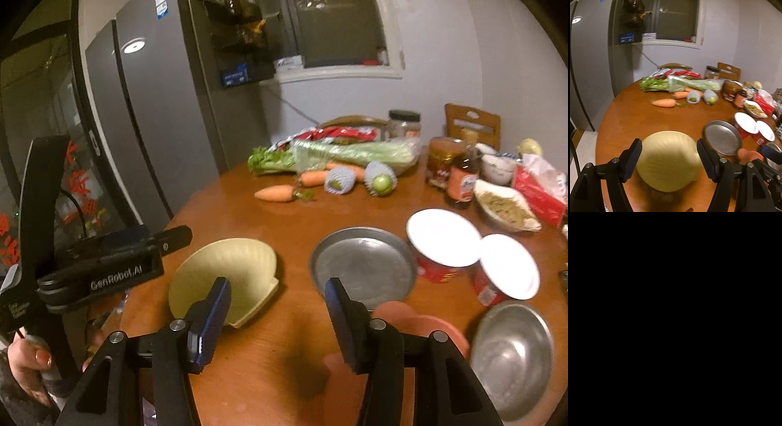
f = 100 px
How far are the spot at (586, 134) and the yellow shell-shaped plate located at (669, 160) from each other? Reply in plain English. About 57.2 inches.
Judge whether the wooden counter located at (638, 117) lies more than 30 inches away from the camera. No.
Checking: how far is the yellow shell-shaped plate located at (669, 160) from my camera right now? Reply in plain English. Close to 7.8 inches.
Say whether the spot at (586, 134) sits closer to the lens than the spot at (629, 126) does. No.
How much extra depth does the spot at (688, 109) have over the spot at (662, 184)? Reply in plain English. by 9.9 inches
how far the spot at (725, 51) from the wooden counter located at (638, 117)
Reply in plain English. Straight line: 62.8 inches.
Range to the spot at (587, 123)? Reply in plain English. Maybe 35.3 inches.
